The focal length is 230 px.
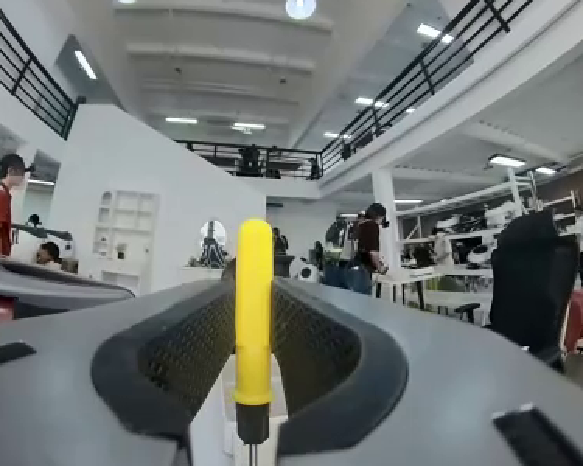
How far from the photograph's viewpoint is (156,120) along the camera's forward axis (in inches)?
236.44

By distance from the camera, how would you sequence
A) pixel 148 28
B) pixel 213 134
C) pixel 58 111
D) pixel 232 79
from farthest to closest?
pixel 213 134, pixel 232 79, pixel 148 28, pixel 58 111

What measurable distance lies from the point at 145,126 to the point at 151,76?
2.771m

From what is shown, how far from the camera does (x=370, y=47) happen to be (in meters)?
3.476

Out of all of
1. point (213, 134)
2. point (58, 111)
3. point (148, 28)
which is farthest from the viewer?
point (213, 134)

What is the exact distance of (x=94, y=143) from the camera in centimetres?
307.9

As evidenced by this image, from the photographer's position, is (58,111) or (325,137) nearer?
(58,111)

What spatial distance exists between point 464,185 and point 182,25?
7238mm

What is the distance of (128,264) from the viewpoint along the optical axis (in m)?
3.165

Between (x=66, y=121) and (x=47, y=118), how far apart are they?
0.410m

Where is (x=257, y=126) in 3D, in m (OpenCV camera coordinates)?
(-1.061, -3.387, 6.884)

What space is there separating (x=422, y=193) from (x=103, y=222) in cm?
627.6

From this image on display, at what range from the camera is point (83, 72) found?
10.538 feet

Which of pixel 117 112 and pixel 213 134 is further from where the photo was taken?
pixel 213 134

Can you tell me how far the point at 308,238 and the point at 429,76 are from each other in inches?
169.38

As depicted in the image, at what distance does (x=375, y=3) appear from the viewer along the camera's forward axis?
9.352ft

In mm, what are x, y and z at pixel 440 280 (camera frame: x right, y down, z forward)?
(2270, 815, 3467)

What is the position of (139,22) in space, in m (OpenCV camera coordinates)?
(-3.273, -4.388, 3.003)

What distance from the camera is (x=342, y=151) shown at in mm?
4919

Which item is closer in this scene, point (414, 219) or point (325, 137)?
point (414, 219)

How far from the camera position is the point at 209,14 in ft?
10.630

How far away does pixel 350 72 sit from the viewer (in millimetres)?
4095

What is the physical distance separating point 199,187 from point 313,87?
4.202 metres
